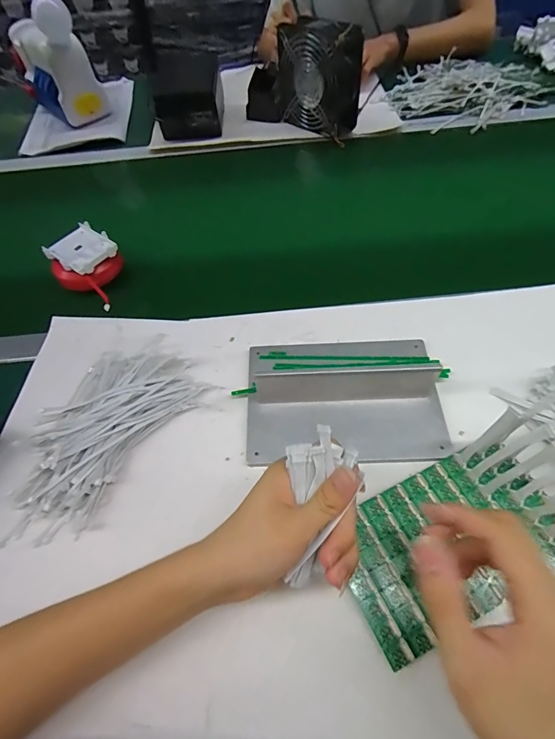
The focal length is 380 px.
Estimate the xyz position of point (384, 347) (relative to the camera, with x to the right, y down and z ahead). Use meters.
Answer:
(0.122, -0.025, 0.433)

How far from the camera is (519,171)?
0.882 m

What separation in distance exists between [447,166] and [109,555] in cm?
85.4

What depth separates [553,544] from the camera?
1.032ft

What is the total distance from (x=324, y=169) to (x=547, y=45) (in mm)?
588

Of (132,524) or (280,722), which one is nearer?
(280,722)

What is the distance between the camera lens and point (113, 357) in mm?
435

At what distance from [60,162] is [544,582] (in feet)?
2.802

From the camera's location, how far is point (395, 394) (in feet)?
1.261

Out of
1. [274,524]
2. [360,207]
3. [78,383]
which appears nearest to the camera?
[274,524]

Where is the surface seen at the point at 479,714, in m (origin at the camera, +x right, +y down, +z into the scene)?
(0.103, 0.177, 0.195)

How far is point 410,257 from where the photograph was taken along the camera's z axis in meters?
0.730

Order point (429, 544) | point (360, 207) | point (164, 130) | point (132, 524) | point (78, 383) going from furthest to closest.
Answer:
point (360, 207) > point (164, 130) > point (78, 383) > point (132, 524) > point (429, 544)

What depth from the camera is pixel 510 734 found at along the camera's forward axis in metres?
0.192

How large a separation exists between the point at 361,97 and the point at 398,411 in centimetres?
73.3

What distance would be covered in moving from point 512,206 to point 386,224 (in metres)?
0.339

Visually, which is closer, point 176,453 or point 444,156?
point 176,453

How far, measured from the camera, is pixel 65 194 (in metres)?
0.861

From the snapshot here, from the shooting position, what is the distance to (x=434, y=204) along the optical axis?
79.8 cm

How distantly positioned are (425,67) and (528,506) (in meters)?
0.947

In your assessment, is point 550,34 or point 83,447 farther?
point 550,34

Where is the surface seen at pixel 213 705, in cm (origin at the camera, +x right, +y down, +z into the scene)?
(-4.8, 25.5, 28.9)

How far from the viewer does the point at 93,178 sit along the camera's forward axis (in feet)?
2.888
